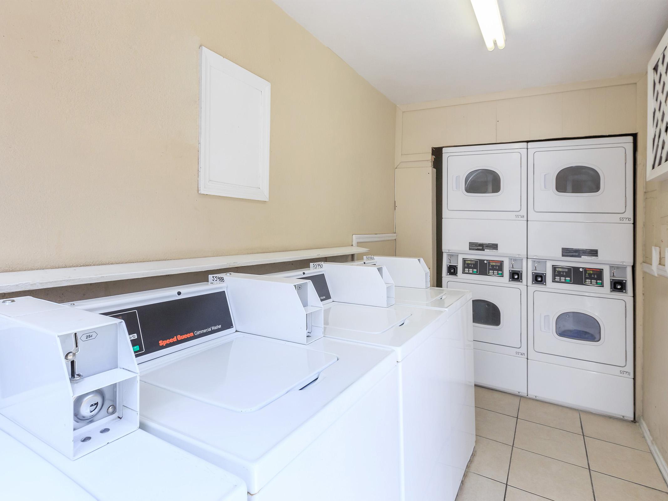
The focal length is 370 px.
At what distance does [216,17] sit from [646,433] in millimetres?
3600

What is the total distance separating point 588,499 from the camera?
1.97 meters

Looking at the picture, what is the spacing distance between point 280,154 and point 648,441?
9.94 feet

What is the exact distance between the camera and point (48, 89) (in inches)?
43.1

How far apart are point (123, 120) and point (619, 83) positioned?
3411 millimetres

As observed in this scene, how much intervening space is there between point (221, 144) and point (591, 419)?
3246 millimetres

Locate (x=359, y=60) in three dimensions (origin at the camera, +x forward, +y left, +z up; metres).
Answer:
(2.64, -0.18, 1.36)

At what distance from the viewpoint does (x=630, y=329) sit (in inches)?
110

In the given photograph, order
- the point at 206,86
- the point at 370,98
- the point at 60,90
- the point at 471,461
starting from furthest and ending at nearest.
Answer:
1. the point at 370,98
2. the point at 471,461
3. the point at 206,86
4. the point at 60,90

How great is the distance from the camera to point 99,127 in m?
1.21

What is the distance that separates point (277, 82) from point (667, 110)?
6.85 feet

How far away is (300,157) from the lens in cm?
219

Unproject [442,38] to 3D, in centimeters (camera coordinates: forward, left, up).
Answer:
(232, -68, 133)

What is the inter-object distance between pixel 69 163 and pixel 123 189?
172mm

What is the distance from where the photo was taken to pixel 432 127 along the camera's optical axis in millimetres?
3457

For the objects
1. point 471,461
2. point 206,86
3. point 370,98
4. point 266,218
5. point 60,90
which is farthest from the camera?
point 370,98

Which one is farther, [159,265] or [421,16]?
[421,16]

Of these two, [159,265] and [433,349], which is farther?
[433,349]

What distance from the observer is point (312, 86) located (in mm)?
2302

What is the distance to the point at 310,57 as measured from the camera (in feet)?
7.49

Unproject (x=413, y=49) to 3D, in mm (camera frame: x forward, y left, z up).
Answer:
(2458, -528, 1341)

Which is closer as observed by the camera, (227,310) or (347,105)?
(227,310)

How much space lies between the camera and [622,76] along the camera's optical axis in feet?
9.26
